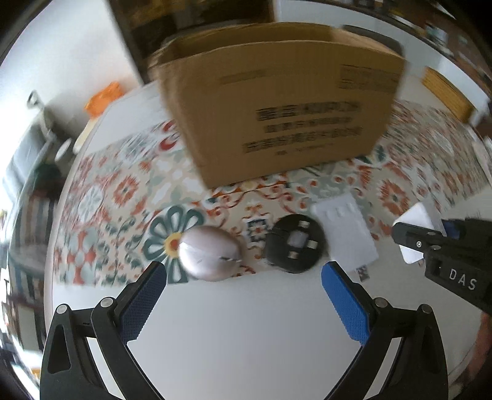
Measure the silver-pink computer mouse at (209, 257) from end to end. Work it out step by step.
True size: about 5.0 cm
Edge pixels: (209, 225), (210, 281)
Apparent size = sqrt((210 - 209)^2 + (281 - 225)^2) = 56 px
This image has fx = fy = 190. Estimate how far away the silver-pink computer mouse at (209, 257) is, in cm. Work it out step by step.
Depth = focal length * true size / apparent size = 190 * 5.0 / 56 = 17.0 cm
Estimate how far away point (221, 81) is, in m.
0.10
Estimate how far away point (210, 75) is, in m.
0.10
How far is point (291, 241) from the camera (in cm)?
15.4
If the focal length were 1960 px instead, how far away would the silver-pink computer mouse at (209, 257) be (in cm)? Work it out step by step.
Depth = focal length * true size / apparent size = 1960 * 5.0 / 56 = 175.0 cm
